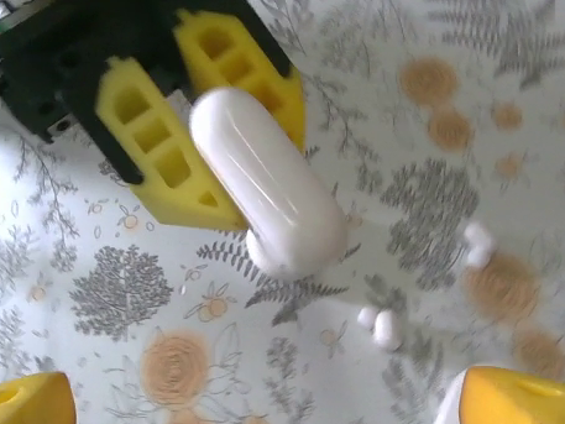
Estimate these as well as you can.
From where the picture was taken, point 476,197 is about 307 mm away.
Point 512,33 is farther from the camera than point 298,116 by 190 mm.
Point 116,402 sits 271 mm from the camera.
